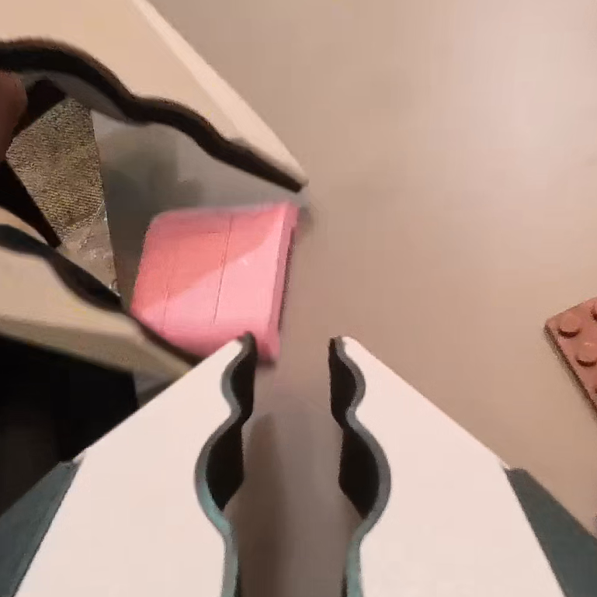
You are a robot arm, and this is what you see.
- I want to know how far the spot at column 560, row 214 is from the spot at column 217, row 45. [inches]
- 5.2 in
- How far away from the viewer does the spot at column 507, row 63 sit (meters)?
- 0.186 m
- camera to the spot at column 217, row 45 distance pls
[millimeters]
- 231 mm
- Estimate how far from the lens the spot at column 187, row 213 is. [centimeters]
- 19.2 cm
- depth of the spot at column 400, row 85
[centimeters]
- 19.6 cm
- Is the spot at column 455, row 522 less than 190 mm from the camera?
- Yes
